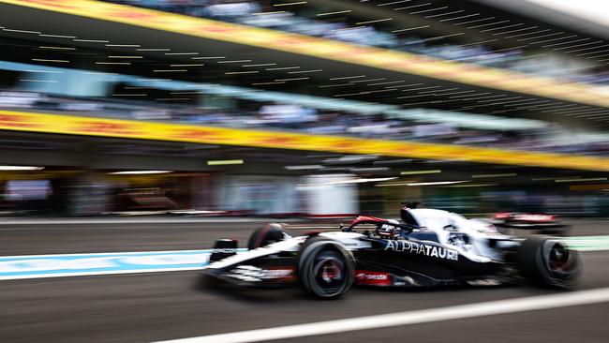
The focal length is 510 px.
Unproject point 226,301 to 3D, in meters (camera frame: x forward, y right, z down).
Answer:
(4.54, -0.69, 1.15)

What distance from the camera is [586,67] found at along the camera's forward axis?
3080cm

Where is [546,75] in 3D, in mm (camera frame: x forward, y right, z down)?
(26547, 12550, -4976)

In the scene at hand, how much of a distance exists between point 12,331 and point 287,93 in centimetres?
1663

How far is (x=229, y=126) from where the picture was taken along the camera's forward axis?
15820 mm

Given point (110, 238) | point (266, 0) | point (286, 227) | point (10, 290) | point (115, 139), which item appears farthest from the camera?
point (266, 0)

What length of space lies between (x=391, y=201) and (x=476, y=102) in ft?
27.3

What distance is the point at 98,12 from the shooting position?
1386cm

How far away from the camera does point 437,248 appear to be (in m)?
5.36

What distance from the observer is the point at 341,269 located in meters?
4.83

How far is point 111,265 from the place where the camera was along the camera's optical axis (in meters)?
6.26

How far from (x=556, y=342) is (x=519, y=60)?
2501 cm

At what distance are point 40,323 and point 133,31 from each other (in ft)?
41.4

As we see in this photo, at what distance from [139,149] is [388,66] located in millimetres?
10075

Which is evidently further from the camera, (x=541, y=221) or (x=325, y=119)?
(x=325, y=119)

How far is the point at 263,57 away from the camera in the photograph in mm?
17469

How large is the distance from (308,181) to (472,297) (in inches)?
466

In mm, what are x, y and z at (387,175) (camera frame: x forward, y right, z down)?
(20969, 3394, 173)

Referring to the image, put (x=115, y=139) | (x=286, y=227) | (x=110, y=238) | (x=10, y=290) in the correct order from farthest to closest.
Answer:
(x=115, y=139) → (x=110, y=238) → (x=286, y=227) → (x=10, y=290)

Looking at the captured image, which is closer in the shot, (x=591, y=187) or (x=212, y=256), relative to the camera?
(x=212, y=256)

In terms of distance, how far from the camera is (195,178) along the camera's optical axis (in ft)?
56.3

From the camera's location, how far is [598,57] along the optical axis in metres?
31.2

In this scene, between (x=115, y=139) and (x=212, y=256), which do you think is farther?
(x=115, y=139)
